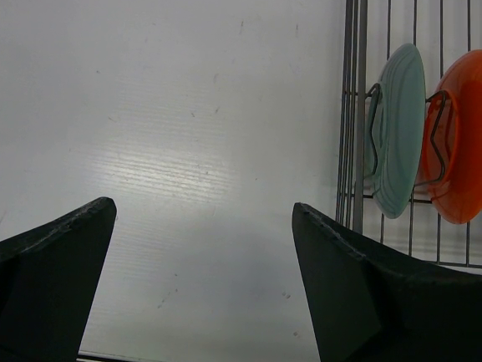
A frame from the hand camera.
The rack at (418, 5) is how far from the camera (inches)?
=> The depth is 14.9 inches.
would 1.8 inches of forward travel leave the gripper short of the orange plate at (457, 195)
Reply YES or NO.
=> YES
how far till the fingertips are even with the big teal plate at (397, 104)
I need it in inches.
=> 4.3 inches along the approach axis.
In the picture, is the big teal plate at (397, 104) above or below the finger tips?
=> The big teal plate at (397, 104) appears above the finger tips in the picture.
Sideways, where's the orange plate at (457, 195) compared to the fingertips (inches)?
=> It comes to 7.8 inches to the right.
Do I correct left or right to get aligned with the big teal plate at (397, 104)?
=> Right, judging by the image.
